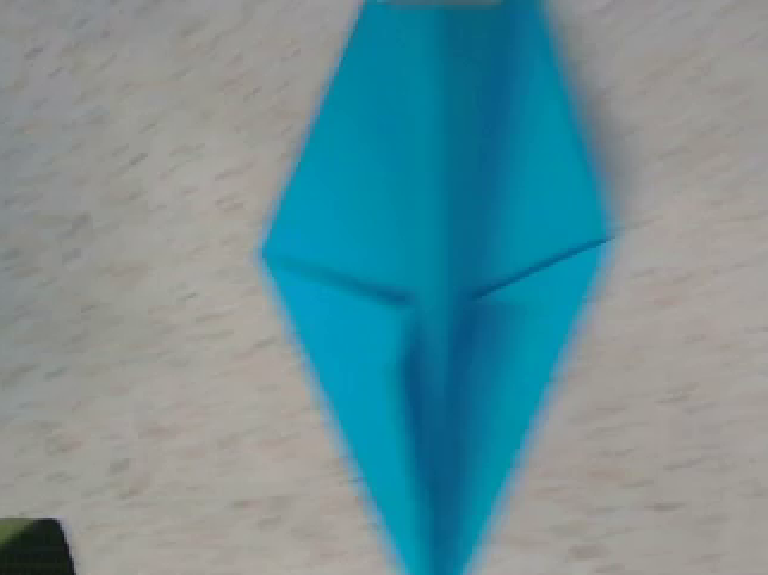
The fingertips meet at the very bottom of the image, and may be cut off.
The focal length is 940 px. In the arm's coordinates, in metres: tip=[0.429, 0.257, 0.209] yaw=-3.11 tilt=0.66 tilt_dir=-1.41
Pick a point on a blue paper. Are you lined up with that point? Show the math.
Blue paper: at (440, 223)
Where the gripper would land if lowered vertically: (574, 456)
Error right in the image ≈ -0.037 m
Error up in the image ≈ 0.070 m
Image right, in the arm's axes = (cos(yaw), sin(yaw)) = (cos(-3.11), sin(-3.11)) = (-1.000, -0.032)
Image up, in the arm's axes = (-sin(yaw), cos(yaw)) = (0.032, -1.000)
Move = error right · image right + error up · image up = -0.037 · (-1.000, -0.032) + 0.070 · (0.032, -1.000) = (0.039, -0.069) m
New position = tip + move = (0.429, 0.257) + (0.039, -0.069) = (0.468, 0.188) m
Distance to move = √(0.039² + (-0.069)²) = 0.079 m
Lined up (within 0.02 m)? 0.079 ≥ 0.02, so no
